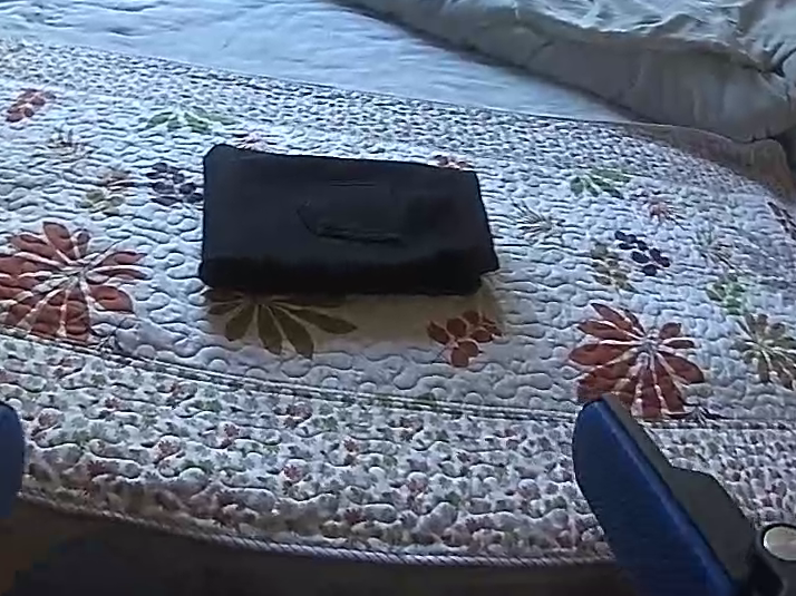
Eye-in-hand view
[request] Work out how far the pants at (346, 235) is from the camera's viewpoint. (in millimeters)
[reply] About 705 millimeters
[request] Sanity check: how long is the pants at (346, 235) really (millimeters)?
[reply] About 305 millimeters
